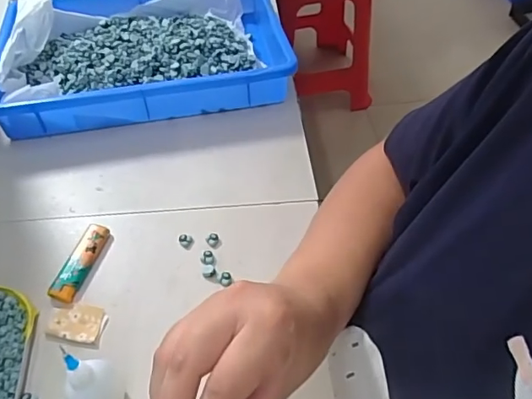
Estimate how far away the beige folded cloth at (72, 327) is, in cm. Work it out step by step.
Edge pixels: (51, 316), (103, 330)
True span ≈ 4.6 cm
Apparent span = √((103 - 51)² + (330 - 316)²) = 54 px
Focal length ≈ 490 px
Depth = focal length · true span / apparent span = 490 · 4.6 / 54 = 41.7 cm
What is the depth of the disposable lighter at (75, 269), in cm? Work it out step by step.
Edge pixels: (102, 225), (57, 301)
True span ≈ 8.2 cm
Apparent span = √((102 - 57)² + (301 - 225)²) = 88 px
Depth = focal length · true span / apparent span = 490 · 8.2 / 88 = 45.7 cm
